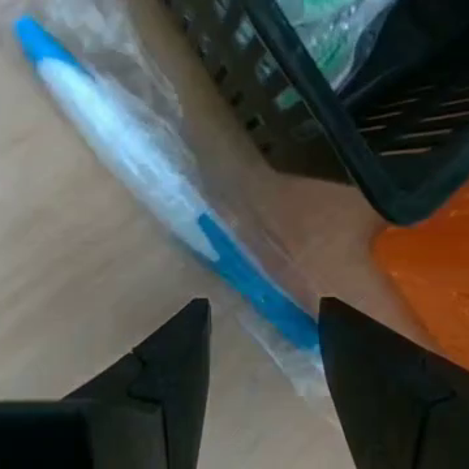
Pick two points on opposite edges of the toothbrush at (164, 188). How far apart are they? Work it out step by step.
True span: about 1.3 cm
Edges: (146, 205), (181, 174)
Span in the image = sqrt((181 - 146)^2 + (205 - 174)^2) = 47 px
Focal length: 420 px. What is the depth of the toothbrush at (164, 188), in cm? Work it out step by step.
Depth = focal length * true span / span in the image = 420 * 1.3 / 47 = 11.6 cm
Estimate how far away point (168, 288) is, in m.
0.12
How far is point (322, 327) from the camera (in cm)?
10.2
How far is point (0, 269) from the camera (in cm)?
10.2
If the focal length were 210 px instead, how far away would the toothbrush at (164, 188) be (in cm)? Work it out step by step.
Depth = focal length * true span / span in the image = 210 * 1.3 / 47 = 5.8 cm
